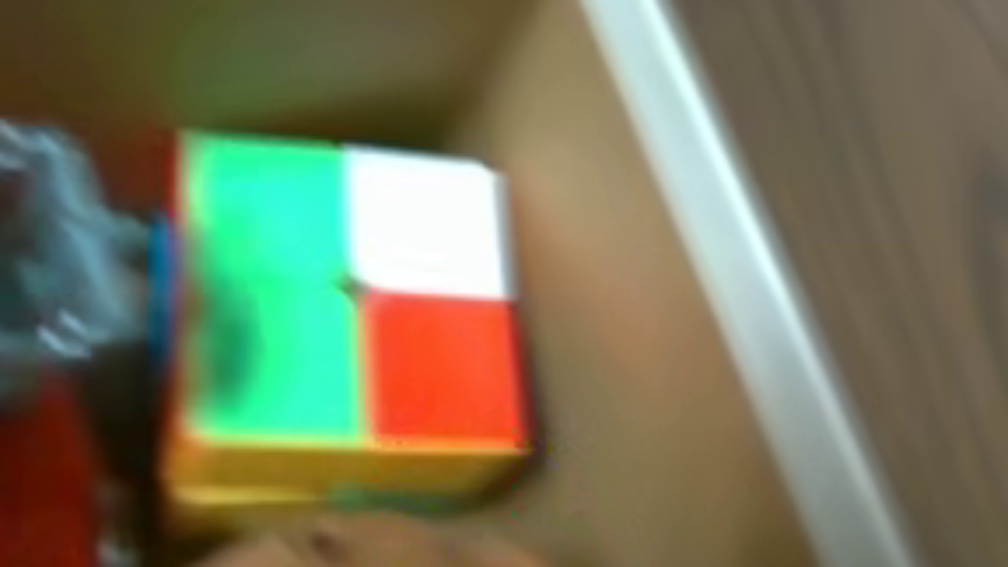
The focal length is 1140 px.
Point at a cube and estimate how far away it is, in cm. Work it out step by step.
Location: (351, 369)
Opposite edges: (176, 325), (515, 342)
Apparent size = sqrt((515 - 176)^2 + (342 - 325)^2) = 339 px
Actual size: about 5.1 cm
Distance = focal length * actual size / apparent size = 1140 * 5.1 / 339 = 17.2 cm
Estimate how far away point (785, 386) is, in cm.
14.6
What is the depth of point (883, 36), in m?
0.332
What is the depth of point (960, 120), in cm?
33.2
